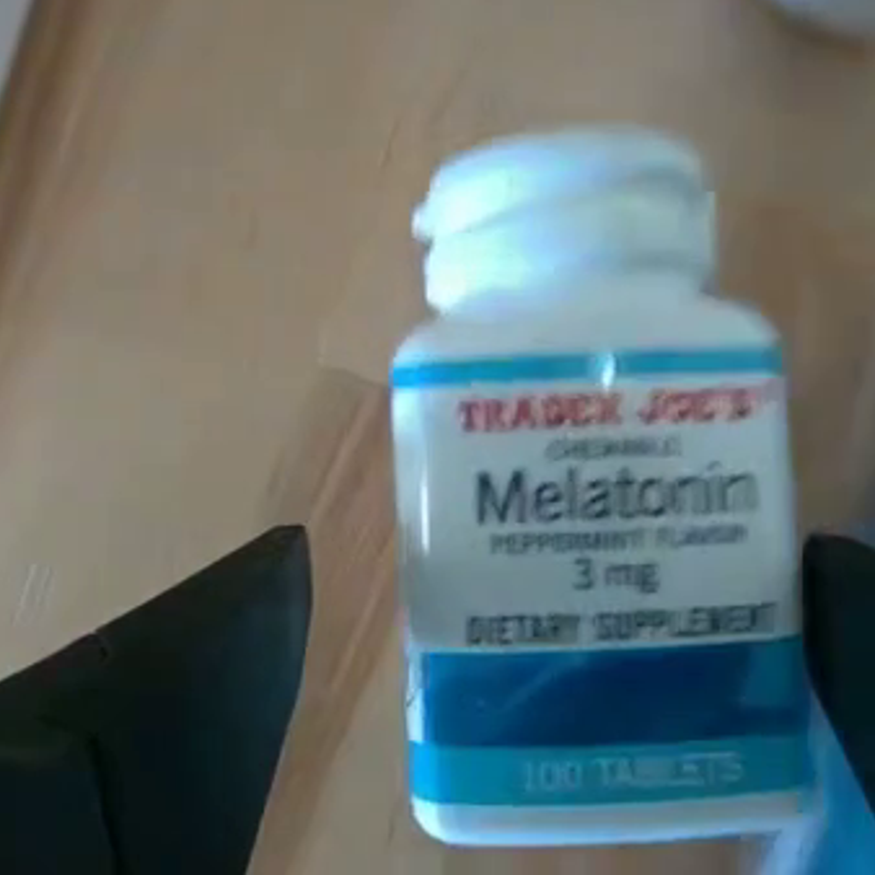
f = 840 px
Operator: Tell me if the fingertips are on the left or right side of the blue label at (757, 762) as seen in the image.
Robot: Left.
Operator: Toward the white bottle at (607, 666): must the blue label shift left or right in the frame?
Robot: Left.
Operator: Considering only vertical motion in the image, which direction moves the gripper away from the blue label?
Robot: Up.
